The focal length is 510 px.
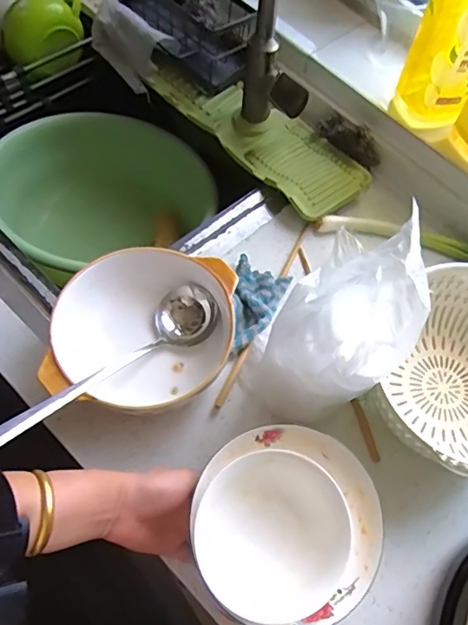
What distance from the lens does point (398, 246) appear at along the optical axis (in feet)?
1.329

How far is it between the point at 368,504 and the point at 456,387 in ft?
0.678

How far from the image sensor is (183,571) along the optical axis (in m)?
0.486

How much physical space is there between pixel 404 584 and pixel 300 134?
0.622m

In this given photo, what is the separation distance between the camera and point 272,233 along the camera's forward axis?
700 mm

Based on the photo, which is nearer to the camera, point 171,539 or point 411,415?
point 171,539

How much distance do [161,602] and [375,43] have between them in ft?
4.010

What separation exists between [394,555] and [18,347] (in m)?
0.479

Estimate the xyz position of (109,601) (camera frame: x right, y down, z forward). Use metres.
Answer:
(-0.287, 0.674, 1.152)

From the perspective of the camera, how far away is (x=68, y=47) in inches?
33.90

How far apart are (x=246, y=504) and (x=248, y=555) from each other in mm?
45

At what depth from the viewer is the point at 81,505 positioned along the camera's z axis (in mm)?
404

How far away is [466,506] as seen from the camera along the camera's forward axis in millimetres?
531

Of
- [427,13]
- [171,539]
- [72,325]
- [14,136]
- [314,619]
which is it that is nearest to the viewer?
[314,619]

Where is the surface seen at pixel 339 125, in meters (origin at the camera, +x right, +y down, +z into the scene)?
(0.152, -0.262, 0.732)

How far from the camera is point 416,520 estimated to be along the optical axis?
1.712ft

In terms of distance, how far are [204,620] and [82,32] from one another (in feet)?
4.085

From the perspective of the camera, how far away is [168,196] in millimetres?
1000

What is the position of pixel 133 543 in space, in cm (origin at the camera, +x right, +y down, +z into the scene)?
(-8.8, 20.5, 44.0)

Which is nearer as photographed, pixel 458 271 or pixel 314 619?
pixel 314 619

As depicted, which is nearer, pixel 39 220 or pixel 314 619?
pixel 314 619

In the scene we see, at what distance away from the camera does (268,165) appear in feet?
2.468

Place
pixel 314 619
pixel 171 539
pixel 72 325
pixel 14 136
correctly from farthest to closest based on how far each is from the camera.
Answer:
pixel 14 136
pixel 72 325
pixel 171 539
pixel 314 619
